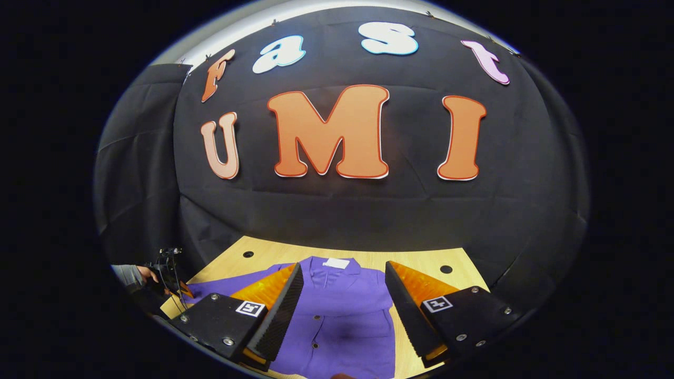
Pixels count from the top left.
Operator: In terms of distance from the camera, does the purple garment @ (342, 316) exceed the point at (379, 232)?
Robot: no
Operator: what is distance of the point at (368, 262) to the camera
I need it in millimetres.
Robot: 607 millimetres
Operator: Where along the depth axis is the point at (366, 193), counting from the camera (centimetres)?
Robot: 50.8 centimetres
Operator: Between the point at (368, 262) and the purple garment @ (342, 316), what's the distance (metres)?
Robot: 0.288 metres
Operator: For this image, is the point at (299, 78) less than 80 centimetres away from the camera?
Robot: yes
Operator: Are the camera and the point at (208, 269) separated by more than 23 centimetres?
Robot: yes
